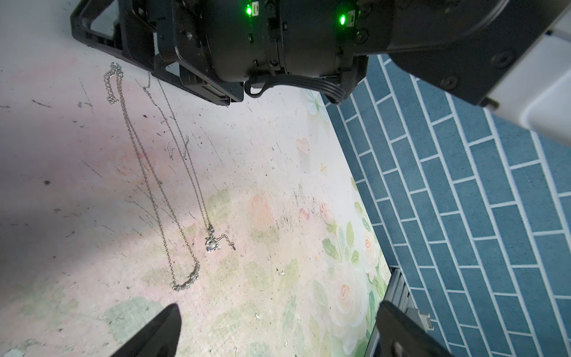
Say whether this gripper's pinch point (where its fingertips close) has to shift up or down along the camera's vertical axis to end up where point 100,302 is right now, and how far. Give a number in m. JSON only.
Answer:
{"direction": "down", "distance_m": 0.027}

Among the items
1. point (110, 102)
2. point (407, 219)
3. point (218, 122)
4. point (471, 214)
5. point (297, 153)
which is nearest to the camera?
point (110, 102)

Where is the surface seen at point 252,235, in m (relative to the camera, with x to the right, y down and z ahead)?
(-0.034, 0.053, 0.254)

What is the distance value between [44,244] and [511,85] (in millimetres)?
271

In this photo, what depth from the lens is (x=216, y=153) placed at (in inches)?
9.68

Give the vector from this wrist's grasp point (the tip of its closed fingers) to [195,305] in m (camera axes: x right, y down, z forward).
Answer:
(-0.081, 0.052, 0.097)

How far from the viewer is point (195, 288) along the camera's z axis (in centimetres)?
19.6

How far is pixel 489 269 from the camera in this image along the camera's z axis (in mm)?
432

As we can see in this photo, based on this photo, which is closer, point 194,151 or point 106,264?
point 106,264

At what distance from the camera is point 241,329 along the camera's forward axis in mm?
218

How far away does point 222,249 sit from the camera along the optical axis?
0.734ft

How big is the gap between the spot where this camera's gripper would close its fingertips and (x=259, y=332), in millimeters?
171

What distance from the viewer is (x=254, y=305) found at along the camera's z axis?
0.23 meters

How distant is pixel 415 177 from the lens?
1.517ft

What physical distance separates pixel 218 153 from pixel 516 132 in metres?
0.50

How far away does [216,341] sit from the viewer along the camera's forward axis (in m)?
0.20

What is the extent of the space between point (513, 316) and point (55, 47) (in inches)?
32.57

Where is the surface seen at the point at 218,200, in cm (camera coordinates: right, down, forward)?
(-7.1, 1.1, 23.4)

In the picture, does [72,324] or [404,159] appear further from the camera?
[404,159]

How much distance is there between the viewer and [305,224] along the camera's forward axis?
329 millimetres

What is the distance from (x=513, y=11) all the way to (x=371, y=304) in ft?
1.50

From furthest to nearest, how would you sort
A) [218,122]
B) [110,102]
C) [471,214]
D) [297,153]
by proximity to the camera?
1. [471,214]
2. [297,153]
3. [218,122]
4. [110,102]

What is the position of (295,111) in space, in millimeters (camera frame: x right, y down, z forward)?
(31, -143, 386)

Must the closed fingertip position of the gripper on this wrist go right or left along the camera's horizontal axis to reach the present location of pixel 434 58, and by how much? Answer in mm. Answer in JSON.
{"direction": "right", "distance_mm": 75}

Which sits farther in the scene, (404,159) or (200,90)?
(404,159)

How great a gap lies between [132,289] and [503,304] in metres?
0.69

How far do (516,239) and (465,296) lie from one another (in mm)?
170
